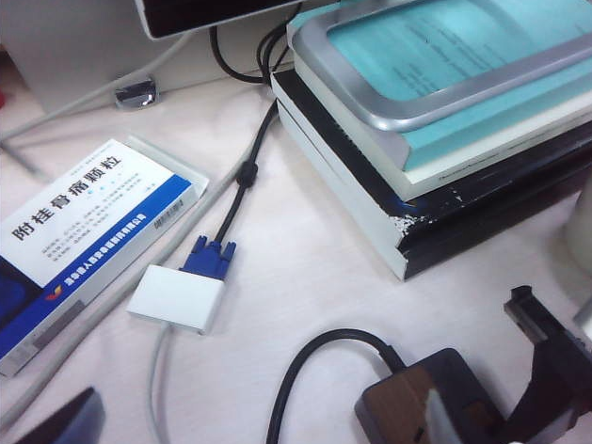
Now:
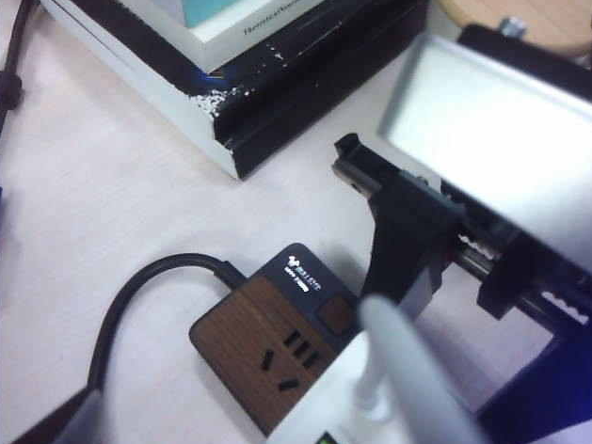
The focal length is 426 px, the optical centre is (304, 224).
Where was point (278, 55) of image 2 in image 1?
[458, 197]
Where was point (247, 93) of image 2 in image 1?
[430, 222]
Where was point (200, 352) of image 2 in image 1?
[368, 411]
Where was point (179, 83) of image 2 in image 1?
[383, 204]
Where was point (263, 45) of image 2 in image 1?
[448, 188]
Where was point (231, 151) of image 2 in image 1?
[406, 260]
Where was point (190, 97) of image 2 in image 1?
[390, 216]
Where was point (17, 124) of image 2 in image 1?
[249, 199]
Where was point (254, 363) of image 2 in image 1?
[408, 434]
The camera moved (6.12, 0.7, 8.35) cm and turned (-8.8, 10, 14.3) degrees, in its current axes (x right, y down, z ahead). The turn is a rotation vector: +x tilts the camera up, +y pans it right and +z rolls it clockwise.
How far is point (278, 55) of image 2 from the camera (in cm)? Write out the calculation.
Match in image 1: (458, 197)
Lens distortion: small
Corrected for the turn = (458, 197) rotated by (8.8, -10, -14.3) degrees = (363, 105)
Shift in x = 363 - 278 = 85 px
Pixels from centre = 363 - 304 = 59 px
Depth = (focal length × move right - pixels from centre × move ahead) / shift = (426 × 6.12 - 59 × 8.35) / 85 = (2607.12 - 492.65) / 85 = 2114.47 / 85 = 24.9 cm
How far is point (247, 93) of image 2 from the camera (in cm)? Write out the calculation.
Match in image 1: (430, 222)
Lens distortion: small
Corrected for the turn = (430, 222) rotated by (8.8, -10, -14.3) degrees = (342, 136)
Shift in x = 342 - 247 = 95 px
Pixels from centre = 342 - 304 = 38 px
Depth = (focal length × move right - pixels from centre × move ahead) / shift = (426 × 6.12 - 38 × 8.35) / 95 = (2607.12 - 317.3) / 95 = 2289.82 / 95 = 24.1 cm
